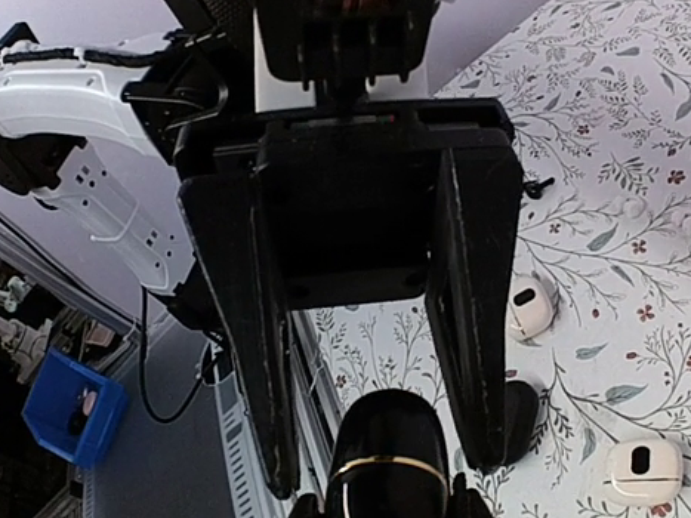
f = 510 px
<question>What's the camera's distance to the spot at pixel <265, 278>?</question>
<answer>117 mm</answer>
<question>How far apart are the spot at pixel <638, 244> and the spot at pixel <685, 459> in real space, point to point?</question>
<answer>183 mm</answer>
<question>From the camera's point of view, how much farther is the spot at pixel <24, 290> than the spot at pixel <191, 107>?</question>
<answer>933 mm</answer>
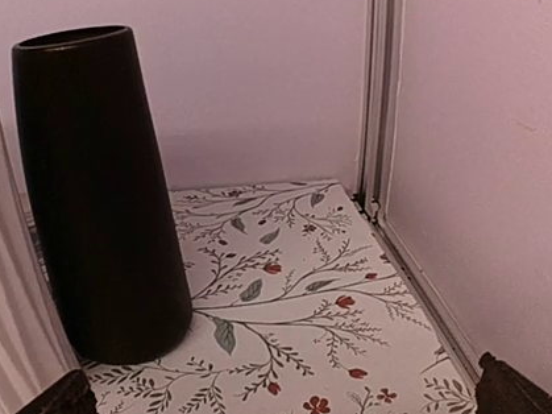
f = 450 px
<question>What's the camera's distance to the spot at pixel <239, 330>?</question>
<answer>324 mm</answer>
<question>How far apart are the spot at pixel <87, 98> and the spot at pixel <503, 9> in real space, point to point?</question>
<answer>280 mm</answer>
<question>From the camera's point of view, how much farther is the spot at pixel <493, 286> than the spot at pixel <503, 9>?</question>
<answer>53 mm</answer>
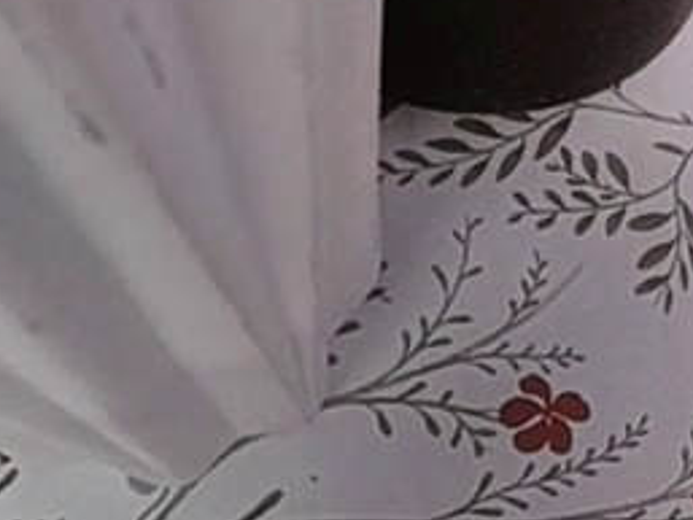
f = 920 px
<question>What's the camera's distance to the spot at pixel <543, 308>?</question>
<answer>160 mm</answer>
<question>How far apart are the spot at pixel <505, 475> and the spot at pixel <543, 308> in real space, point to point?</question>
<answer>30 mm</answer>
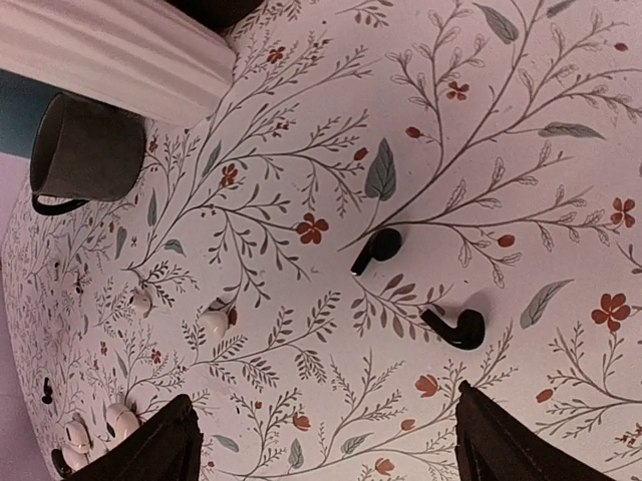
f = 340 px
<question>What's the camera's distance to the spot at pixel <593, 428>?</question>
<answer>112 mm</answer>
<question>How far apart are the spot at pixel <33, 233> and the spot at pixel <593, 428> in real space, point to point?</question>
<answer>722 mm</answer>
